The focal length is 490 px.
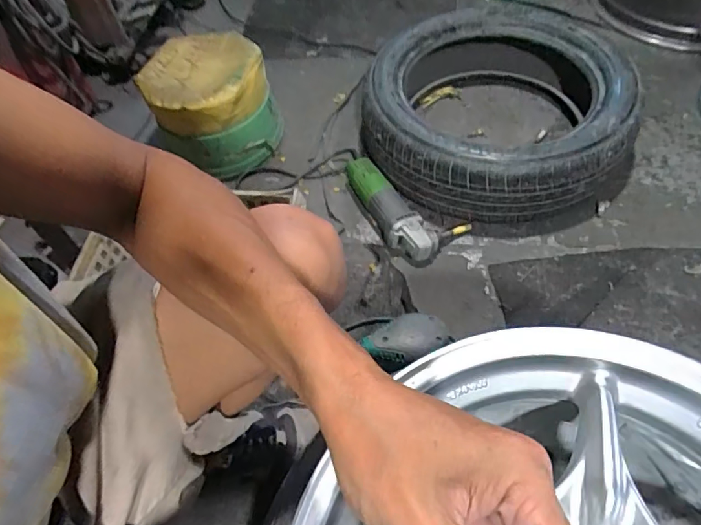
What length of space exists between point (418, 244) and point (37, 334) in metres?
0.655

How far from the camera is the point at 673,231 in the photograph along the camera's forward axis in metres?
0.874

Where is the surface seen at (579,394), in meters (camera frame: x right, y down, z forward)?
(0.192, 0.110, 0.407)

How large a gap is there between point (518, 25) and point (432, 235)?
1.952ft

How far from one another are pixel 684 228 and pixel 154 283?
2.971 feet

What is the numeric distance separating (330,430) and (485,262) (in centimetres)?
70.6

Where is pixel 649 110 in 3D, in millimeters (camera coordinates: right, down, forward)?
(652, -331, 1058)

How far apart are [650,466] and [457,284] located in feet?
1.407

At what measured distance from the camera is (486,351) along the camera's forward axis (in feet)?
1.331

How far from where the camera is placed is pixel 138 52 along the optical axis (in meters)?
1.270

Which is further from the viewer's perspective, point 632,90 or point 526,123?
point 526,123

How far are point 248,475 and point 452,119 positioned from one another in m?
0.863

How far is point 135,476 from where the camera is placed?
0.394m

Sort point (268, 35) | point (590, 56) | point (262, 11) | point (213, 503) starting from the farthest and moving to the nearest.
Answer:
point (262, 11), point (268, 35), point (590, 56), point (213, 503)

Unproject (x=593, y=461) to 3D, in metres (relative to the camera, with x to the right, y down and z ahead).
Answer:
(0.181, 0.148, 0.362)

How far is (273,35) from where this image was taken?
1.328 metres

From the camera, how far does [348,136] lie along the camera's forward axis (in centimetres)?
106.2

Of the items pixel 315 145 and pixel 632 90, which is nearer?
pixel 632 90

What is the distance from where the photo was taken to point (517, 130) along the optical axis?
1097 millimetres

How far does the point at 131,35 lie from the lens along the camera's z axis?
1244 mm

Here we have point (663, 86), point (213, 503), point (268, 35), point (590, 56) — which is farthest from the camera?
point (268, 35)

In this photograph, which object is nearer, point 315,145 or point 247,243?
point 247,243

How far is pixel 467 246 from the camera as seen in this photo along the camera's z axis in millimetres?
883
